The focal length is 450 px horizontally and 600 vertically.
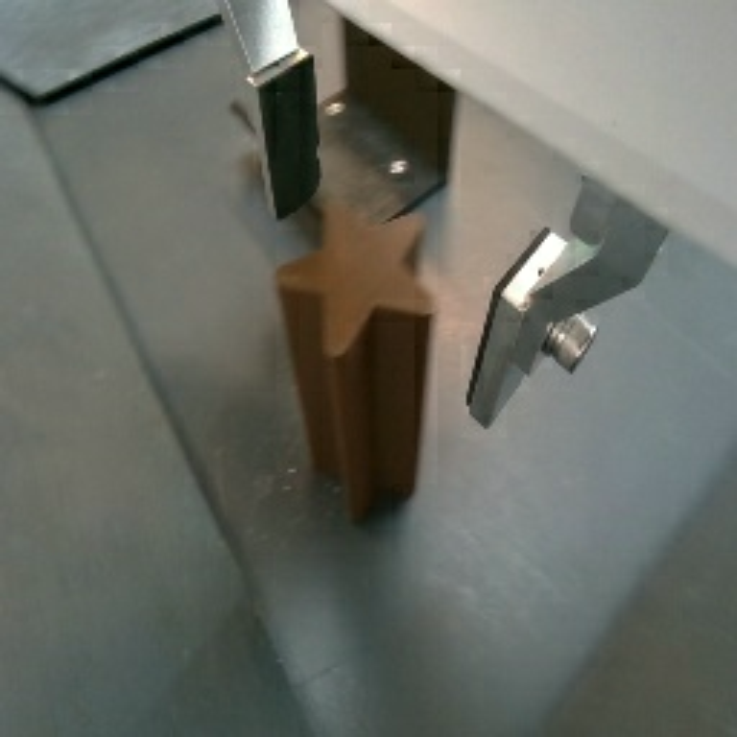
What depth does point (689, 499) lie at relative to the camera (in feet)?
0.691

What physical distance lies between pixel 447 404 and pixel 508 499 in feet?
0.157

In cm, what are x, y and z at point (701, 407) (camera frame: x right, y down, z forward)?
(17.8, 1.5, 23.2)

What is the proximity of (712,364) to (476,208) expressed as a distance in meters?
0.153

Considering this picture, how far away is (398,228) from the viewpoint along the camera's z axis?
155 millimetres

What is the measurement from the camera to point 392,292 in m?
0.142

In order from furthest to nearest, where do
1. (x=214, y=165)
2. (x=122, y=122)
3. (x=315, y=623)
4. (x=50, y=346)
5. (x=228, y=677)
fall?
(x=122, y=122) > (x=214, y=165) > (x=50, y=346) > (x=315, y=623) > (x=228, y=677)

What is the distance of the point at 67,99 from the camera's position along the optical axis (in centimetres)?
40.1

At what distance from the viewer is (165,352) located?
265mm

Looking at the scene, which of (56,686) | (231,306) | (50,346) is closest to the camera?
(56,686)

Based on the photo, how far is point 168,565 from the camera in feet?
0.579

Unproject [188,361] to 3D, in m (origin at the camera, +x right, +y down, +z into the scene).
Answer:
(-0.100, -0.003, 0.261)

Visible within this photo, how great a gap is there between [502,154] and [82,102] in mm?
365

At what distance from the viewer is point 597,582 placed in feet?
0.642

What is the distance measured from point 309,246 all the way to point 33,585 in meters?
0.206

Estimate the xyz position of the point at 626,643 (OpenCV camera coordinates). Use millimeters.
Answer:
(104, 80, 173)

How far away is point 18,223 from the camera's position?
0.269 metres

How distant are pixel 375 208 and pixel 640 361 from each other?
174 millimetres

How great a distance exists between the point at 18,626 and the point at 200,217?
0.231 meters

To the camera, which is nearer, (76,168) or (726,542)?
(726,542)

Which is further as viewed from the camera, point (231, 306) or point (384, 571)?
point (231, 306)

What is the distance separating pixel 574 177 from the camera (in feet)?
1.048

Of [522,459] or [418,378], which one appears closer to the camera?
[418,378]
